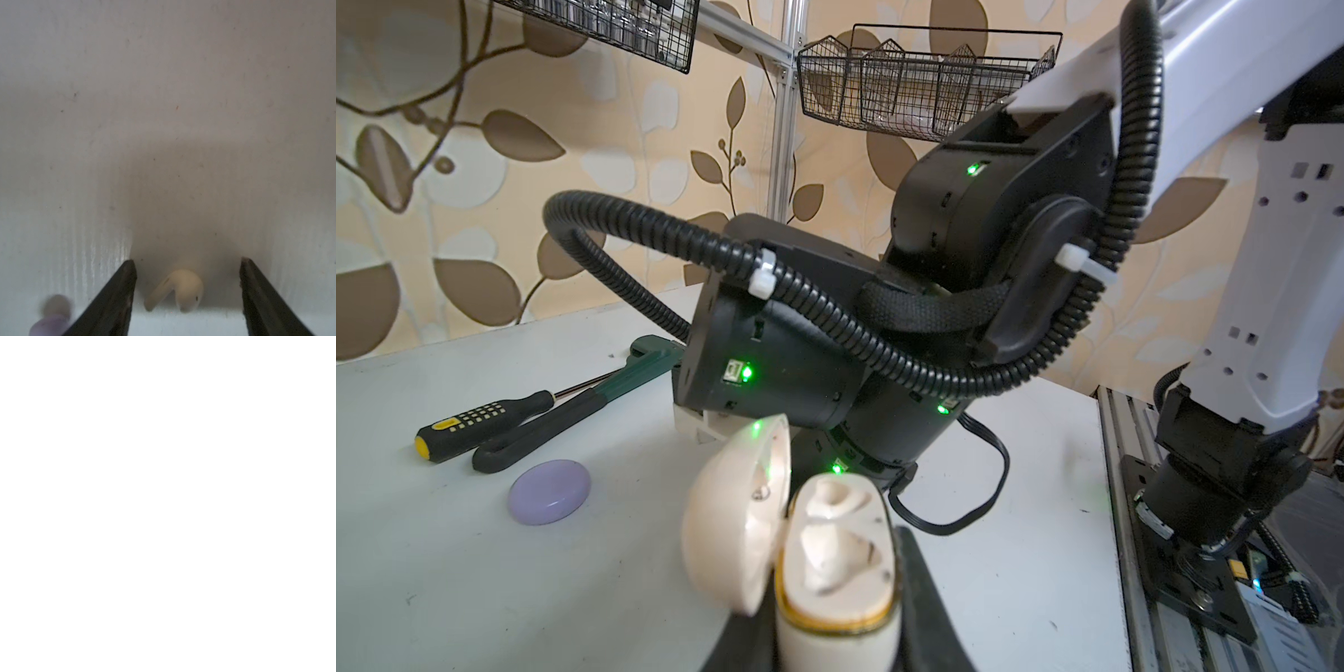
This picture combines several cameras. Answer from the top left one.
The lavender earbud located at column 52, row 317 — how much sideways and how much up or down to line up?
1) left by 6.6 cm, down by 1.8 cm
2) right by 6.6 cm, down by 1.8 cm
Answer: 1) left by 6.6 cm, down by 1.8 cm
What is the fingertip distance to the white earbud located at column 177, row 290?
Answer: 1.4 cm.
